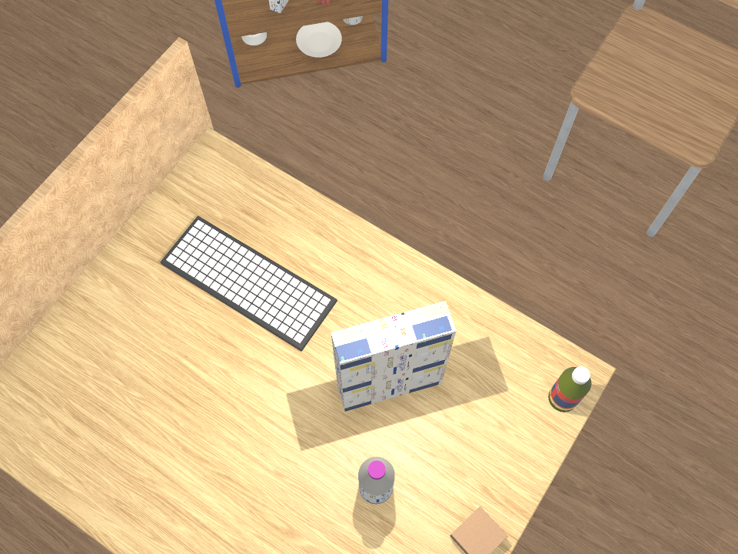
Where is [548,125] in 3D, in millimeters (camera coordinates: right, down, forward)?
(616, -518, 2889)

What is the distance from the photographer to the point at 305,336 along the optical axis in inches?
66.66

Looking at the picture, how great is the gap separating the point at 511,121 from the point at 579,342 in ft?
2.662

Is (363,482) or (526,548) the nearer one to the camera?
(363,482)

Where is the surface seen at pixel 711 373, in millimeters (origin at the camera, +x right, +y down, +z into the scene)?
(1033, 291, 2540)

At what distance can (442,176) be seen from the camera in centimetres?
280.9

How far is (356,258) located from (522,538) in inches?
41.78

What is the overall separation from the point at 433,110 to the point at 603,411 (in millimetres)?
1160

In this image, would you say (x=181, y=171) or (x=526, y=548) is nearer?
(x=181, y=171)

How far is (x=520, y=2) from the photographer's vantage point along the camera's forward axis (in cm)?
310.0

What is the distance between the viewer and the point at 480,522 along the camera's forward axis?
5.045ft

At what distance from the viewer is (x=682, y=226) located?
273.6cm

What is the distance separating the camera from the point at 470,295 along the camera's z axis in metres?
1.743

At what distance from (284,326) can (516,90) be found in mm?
1611

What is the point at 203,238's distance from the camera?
5.831 ft

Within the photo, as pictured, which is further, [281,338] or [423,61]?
[423,61]

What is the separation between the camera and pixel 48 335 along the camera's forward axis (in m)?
1.709
